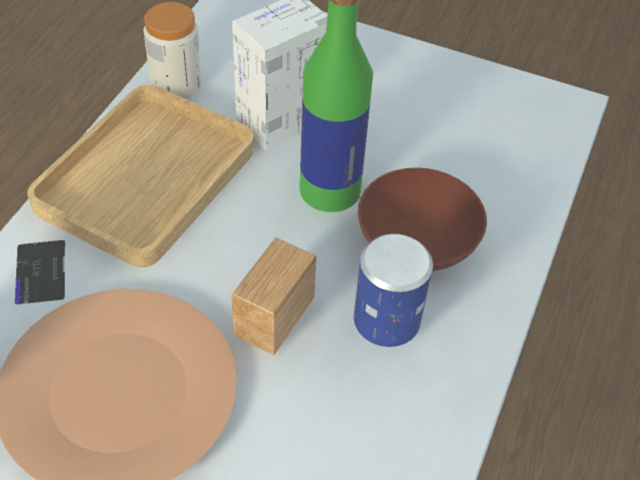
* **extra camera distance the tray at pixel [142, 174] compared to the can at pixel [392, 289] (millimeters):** 227
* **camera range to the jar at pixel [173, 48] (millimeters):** 1176
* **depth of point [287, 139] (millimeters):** 1206
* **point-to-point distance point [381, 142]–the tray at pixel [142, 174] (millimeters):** 307
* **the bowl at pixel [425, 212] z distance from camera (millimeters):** 1129
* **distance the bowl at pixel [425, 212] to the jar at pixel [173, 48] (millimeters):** 377
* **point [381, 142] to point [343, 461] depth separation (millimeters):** 286
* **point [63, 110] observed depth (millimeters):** 2129
